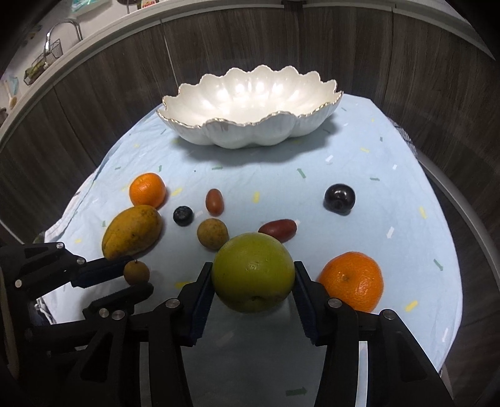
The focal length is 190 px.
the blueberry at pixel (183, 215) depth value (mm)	178
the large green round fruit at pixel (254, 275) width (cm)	5
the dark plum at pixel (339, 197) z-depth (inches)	6
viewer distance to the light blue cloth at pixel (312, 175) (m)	0.20
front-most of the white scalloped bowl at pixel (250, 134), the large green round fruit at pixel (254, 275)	large green round fruit
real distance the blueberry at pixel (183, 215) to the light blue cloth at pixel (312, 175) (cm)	14
